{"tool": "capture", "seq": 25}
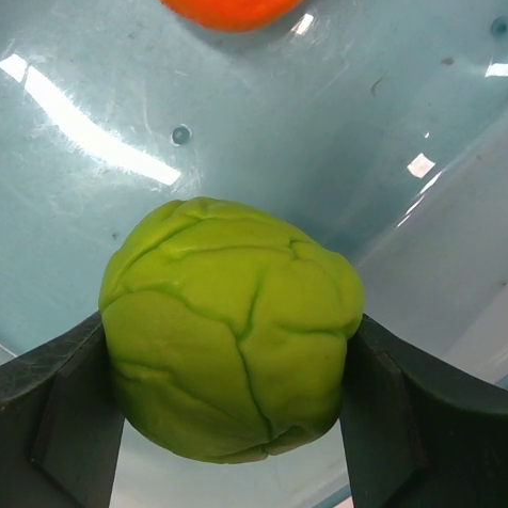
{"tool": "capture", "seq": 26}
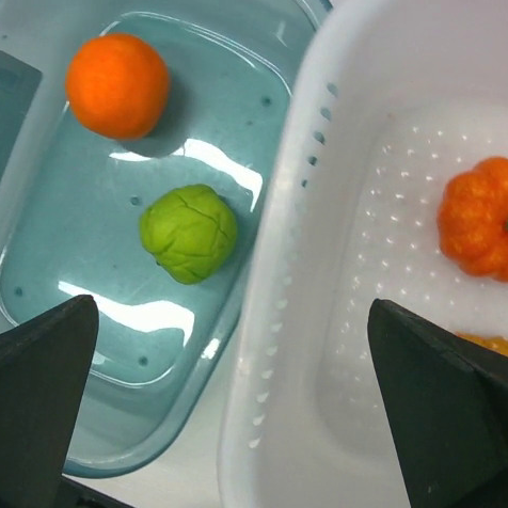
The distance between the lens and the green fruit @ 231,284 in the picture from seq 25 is 10.3cm.
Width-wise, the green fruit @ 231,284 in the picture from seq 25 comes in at 6.0cm.
